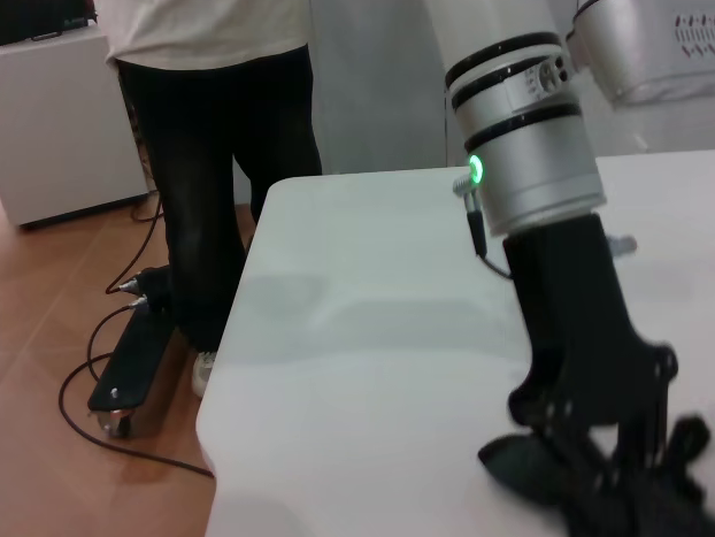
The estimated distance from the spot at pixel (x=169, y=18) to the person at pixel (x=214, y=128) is 226 mm.
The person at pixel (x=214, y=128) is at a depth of 1255 mm.
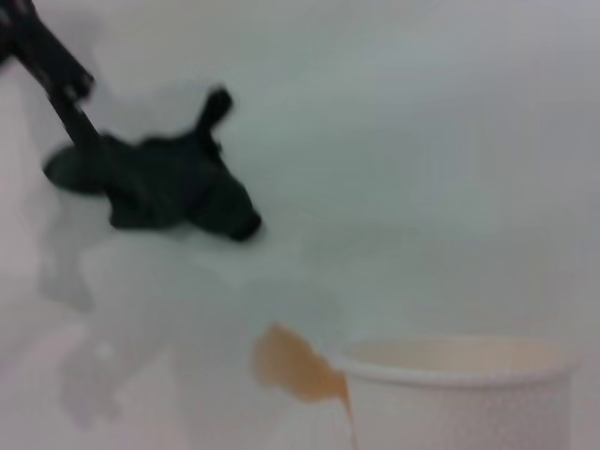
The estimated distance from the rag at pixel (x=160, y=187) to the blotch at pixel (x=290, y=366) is 132 mm.
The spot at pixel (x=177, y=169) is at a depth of 352 mm.
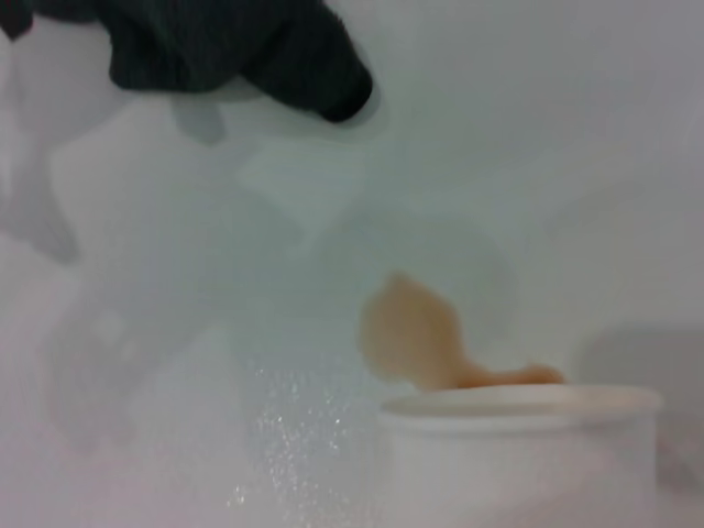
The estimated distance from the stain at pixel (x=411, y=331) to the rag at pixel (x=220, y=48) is 115 mm.
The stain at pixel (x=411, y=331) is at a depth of 231 mm.
